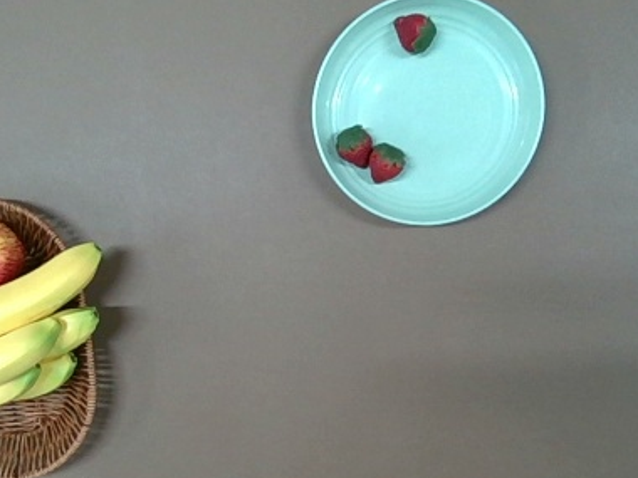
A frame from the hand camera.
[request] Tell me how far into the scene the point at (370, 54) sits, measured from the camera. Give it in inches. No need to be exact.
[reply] Approximately 23in
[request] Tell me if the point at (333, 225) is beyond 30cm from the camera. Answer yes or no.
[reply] Yes
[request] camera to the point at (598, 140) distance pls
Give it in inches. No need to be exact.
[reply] Approximately 24in
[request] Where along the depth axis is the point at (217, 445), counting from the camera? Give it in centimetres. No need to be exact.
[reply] Approximately 62cm
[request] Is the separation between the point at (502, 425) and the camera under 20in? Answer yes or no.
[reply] No
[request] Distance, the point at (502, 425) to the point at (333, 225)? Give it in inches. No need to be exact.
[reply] Approximately 10in
